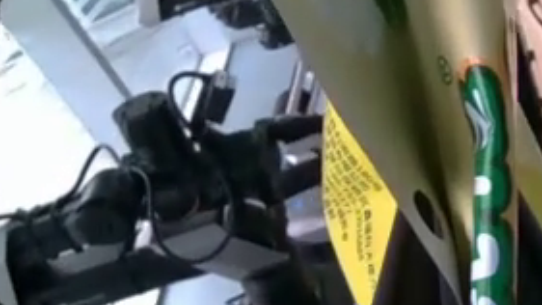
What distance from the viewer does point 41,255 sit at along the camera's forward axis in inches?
26.86

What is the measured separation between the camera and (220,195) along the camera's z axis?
63.3 centimetres

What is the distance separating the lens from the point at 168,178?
629 mm

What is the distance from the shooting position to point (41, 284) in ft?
2.274

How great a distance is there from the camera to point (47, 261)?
2.245 feet

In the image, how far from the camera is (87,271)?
68.0cm

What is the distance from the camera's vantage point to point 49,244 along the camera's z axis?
0.677m

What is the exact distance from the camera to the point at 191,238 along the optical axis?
64.1 centimetres

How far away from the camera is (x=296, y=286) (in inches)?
28.05
